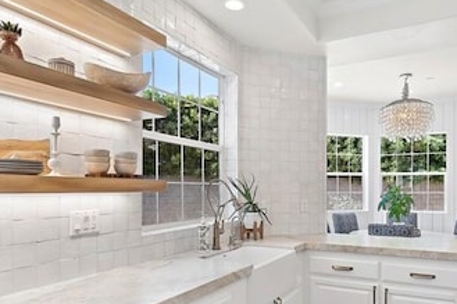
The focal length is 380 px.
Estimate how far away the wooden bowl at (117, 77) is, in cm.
172.9
